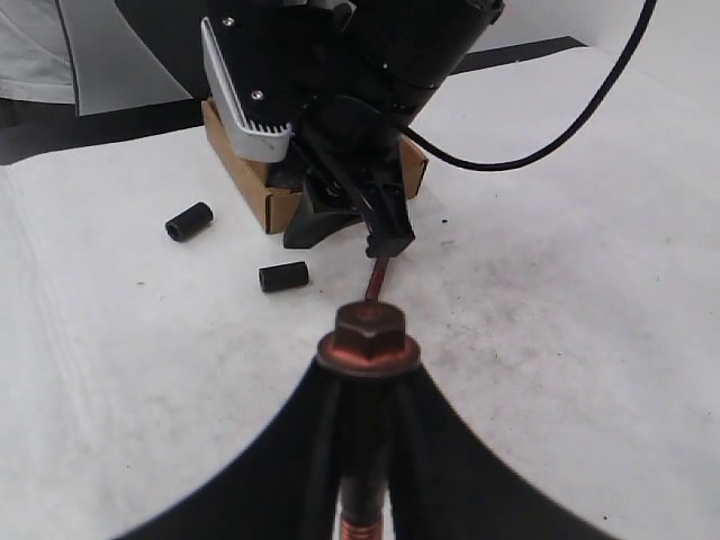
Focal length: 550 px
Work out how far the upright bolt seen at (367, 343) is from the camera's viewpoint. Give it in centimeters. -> around 9.8 cm
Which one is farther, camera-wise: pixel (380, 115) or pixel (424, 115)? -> pixel (424, 115)
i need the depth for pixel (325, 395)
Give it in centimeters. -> around 9.5 cm
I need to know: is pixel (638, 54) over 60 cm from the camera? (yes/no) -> yes
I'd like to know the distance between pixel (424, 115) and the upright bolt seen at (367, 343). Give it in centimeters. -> around 56.4 cm
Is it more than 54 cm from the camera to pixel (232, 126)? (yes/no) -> no
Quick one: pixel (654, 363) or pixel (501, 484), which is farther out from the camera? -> pixel (654, 363)
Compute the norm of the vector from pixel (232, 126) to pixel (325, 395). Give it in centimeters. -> around 17.3 cm
